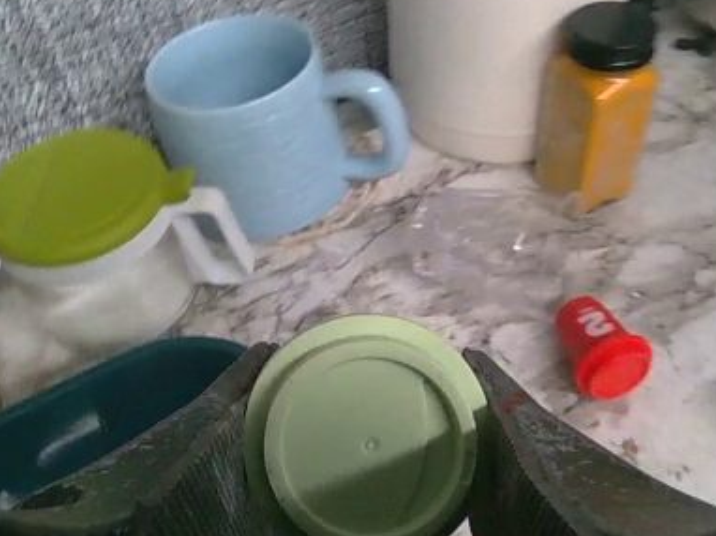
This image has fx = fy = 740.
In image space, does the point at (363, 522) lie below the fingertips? yes
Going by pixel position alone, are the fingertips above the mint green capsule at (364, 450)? yes
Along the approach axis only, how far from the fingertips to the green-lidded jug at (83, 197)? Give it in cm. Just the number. 15.2
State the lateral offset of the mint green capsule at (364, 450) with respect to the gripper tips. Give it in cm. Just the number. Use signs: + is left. -0.4
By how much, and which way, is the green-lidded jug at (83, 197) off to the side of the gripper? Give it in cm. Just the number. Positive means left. 12.6
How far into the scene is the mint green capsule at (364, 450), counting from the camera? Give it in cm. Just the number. 11.0
